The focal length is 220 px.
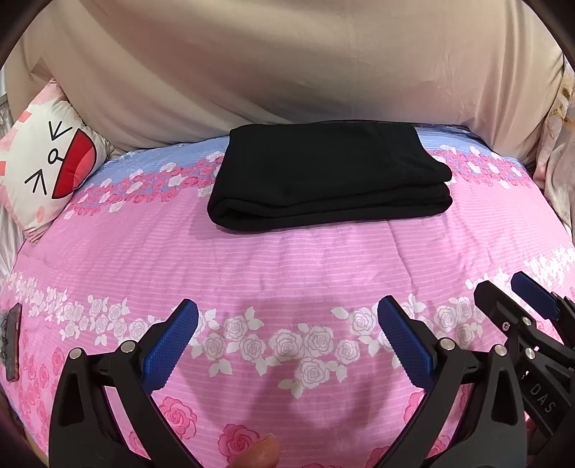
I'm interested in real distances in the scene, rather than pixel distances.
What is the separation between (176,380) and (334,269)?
0.174m

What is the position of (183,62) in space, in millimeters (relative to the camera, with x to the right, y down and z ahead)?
(-176, -296, 256)

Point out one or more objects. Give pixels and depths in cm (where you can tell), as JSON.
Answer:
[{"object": "pink floral bedspread", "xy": [306, 259], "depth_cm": 21.3}, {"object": "cat-face pillow", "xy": [47, 162]}, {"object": "beige curtain", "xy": [288, 72], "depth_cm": 28.4}]

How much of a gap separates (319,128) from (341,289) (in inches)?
9.03

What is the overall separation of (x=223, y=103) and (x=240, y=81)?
0.219ft

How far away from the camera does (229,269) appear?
211 mm

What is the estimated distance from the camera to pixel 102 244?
9.82 inches

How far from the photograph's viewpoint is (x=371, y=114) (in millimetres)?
368

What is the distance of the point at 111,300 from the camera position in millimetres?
186

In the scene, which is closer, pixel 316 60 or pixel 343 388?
pixel 343 388

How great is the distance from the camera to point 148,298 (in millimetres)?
190

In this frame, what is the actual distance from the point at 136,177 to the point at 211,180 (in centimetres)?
21.1

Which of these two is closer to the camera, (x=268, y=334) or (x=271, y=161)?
(x=268, y=334)

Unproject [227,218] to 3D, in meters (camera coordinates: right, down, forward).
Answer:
(-0.063, -0.019, 0.227)

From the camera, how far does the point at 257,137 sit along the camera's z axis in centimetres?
29.2

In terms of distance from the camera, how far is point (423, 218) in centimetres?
23.7

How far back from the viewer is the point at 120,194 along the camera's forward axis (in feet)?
1.109

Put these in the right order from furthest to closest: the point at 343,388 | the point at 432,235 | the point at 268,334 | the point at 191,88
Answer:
1. the point at 191,88
2. the point at 432,235
3. the point at 268,334
4. the point at 343,388
